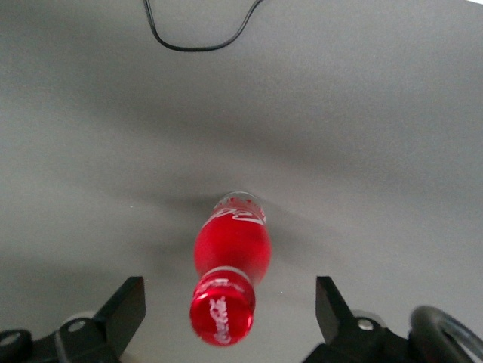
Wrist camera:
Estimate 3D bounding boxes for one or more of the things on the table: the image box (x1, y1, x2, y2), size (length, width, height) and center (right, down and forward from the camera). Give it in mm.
- red coca-cola bottle: [190, 192, 271, 346], [45, 38, 184], [-5, 37, 206] mm

